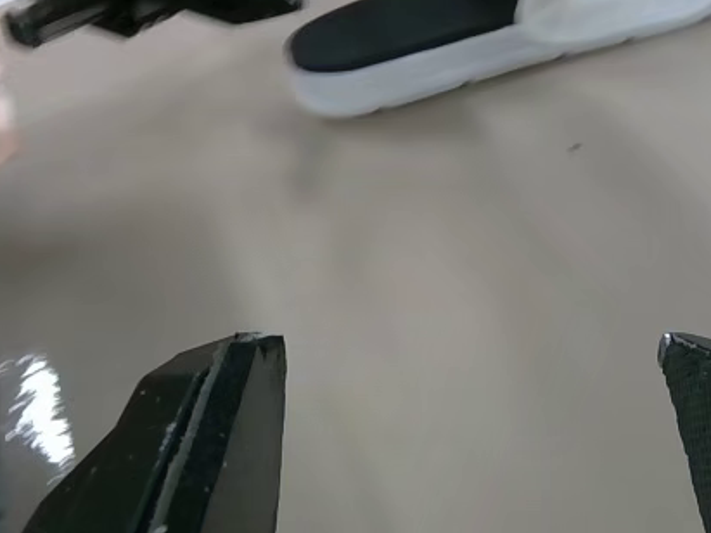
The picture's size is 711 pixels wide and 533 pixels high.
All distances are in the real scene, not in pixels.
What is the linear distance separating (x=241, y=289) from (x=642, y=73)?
0.21 m

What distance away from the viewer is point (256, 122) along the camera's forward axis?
0.36 metres

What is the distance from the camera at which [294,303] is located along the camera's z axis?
10.52 inches

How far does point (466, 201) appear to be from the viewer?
0.29 meters

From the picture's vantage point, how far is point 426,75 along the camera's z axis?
0.32m

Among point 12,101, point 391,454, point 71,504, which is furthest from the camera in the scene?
point 12,101

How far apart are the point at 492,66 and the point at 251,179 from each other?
128 mm

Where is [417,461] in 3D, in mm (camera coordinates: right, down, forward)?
(19, 59, 202)

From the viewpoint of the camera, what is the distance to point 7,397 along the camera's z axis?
0.28 metres

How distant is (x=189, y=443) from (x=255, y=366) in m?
0.01

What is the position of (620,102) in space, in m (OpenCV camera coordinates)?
(0.121, -0.075, 0.302)

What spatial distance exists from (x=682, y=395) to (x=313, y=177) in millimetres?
246

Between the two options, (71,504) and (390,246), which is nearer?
(71,504)

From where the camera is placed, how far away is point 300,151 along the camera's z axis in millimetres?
340

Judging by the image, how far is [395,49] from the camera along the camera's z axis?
1.033ft

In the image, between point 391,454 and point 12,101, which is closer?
point 391,454

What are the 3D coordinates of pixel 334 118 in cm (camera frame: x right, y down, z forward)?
(-1.1, -7.6, 35.1)

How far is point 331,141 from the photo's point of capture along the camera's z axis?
0.34 metres

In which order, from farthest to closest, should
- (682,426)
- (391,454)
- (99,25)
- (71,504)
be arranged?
(99,25) > (391,454) > (682,426) > (71,504)

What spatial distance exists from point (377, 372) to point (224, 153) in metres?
0.17

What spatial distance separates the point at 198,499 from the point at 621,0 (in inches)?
12.30

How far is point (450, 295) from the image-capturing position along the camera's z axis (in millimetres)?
250

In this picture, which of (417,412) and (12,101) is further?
(12,101)
